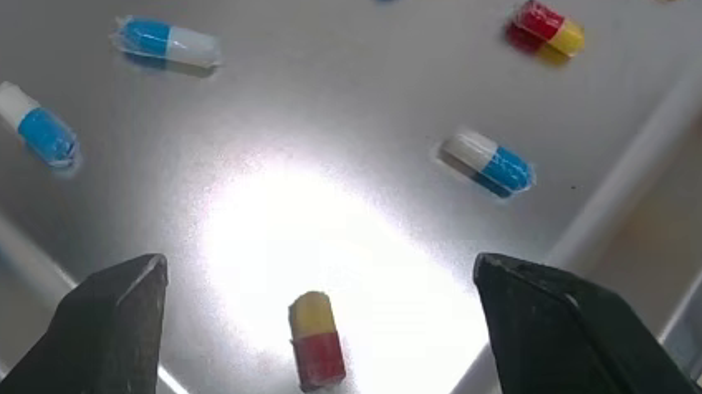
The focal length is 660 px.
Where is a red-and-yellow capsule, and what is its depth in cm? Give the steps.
Location: (537, 19)
Opposite edges: (520, 8), (581, 45)
Span in pixels = √((581 - 520)² + (45 - 8)²) = 71 px
True span ≈ 1.8 cm
Distance = focal length × true span / span in pixels = 660 × 1.8 / 71 = 16.7 cm
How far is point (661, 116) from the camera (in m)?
0.166
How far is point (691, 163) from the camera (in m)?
0.154
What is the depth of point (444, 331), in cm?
14.1
